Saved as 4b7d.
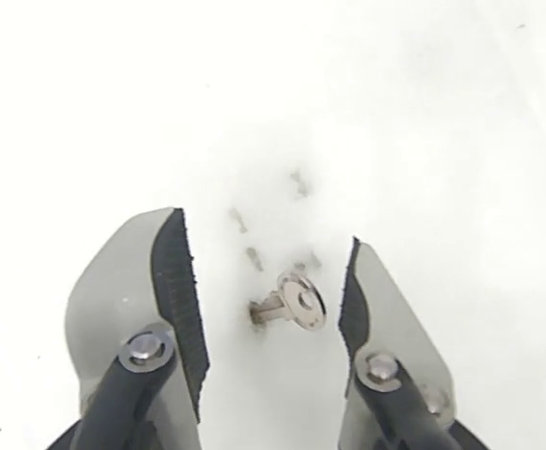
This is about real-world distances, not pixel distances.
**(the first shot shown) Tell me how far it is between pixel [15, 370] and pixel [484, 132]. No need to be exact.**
185 mm

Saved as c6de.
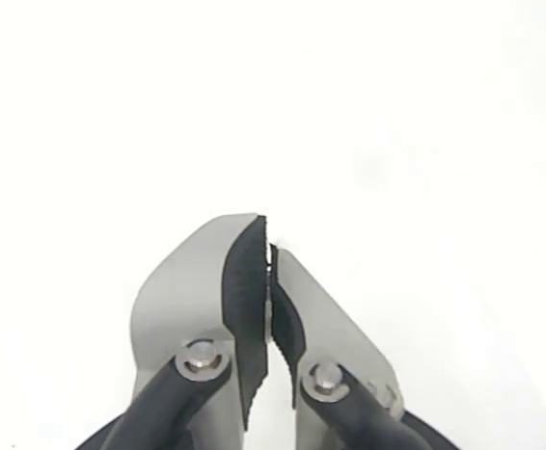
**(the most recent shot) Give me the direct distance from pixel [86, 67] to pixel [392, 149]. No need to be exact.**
152 mm

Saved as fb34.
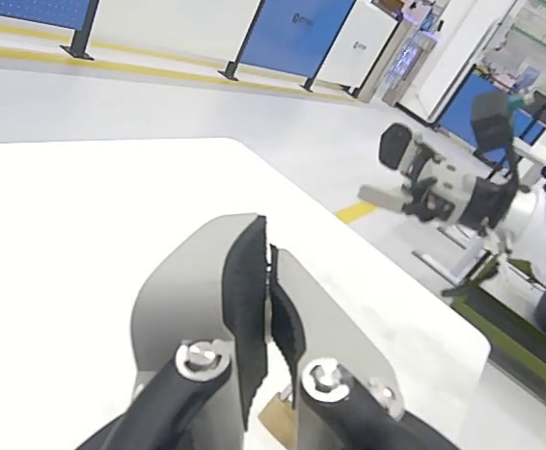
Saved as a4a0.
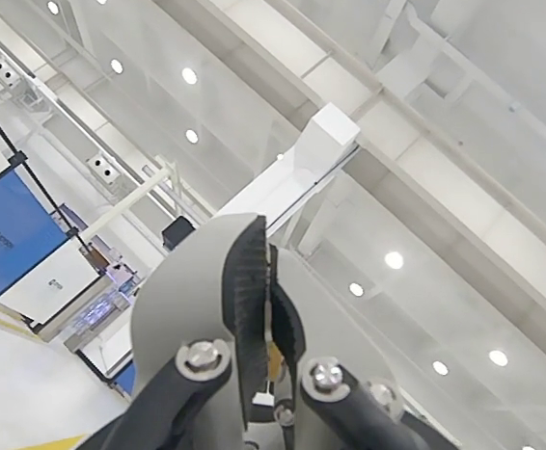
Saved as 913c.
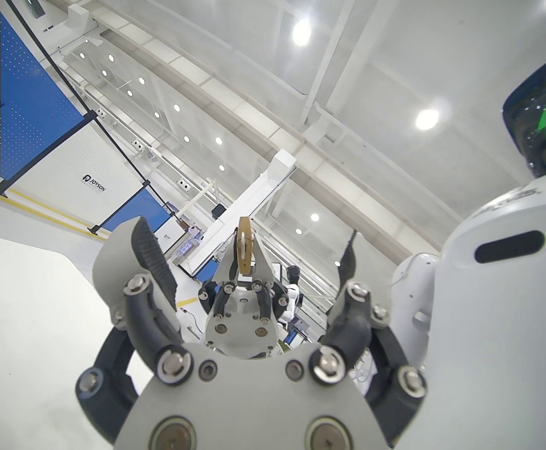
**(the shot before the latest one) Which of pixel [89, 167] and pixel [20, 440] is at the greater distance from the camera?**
pixel [89, 167]

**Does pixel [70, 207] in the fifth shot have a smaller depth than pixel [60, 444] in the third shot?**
no

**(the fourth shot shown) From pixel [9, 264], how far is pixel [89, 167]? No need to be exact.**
3355 mm

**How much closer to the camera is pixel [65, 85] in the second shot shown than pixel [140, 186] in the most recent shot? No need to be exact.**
3012 mm

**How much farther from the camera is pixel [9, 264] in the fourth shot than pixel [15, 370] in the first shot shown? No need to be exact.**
3951 mm

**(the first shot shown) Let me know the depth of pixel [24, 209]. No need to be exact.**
168 mm

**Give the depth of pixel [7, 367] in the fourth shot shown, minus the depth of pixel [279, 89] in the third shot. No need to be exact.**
-842 mm

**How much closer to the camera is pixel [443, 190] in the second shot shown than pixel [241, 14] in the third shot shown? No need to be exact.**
3310 mm

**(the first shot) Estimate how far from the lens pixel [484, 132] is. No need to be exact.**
152 mm

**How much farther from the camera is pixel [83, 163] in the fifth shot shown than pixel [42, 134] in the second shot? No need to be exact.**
2009 mm

